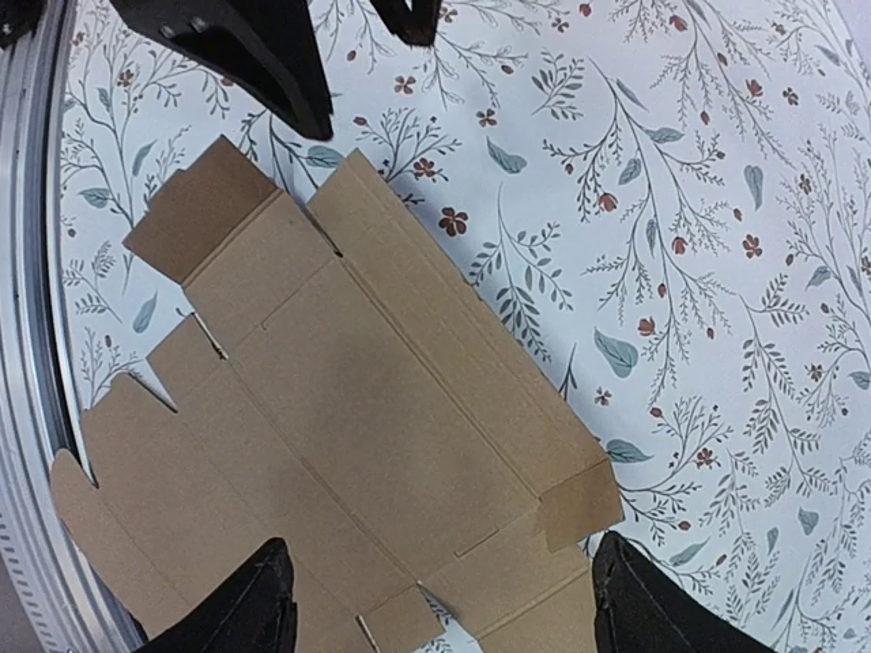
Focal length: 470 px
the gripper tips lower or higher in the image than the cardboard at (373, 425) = lower
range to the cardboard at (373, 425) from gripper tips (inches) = 6.6
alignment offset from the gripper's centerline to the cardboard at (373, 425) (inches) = left by 1.4; down by 2.8
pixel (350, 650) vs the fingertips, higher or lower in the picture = lower
